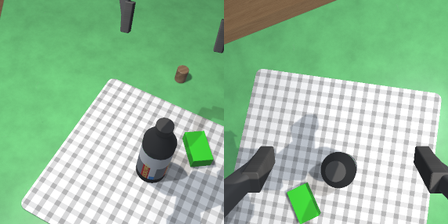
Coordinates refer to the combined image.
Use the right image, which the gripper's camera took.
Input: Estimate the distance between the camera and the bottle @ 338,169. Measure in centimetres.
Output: 35.7
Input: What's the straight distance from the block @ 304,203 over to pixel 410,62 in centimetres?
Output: 36.4
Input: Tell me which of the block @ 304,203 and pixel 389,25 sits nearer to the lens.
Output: block @ 304,203
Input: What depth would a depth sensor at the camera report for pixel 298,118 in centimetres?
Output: 53.3
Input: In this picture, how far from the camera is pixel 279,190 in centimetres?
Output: 50.9
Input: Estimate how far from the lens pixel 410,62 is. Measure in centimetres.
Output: 53.4
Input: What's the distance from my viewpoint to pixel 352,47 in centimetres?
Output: 55.3
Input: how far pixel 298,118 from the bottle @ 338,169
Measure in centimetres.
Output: 20.8
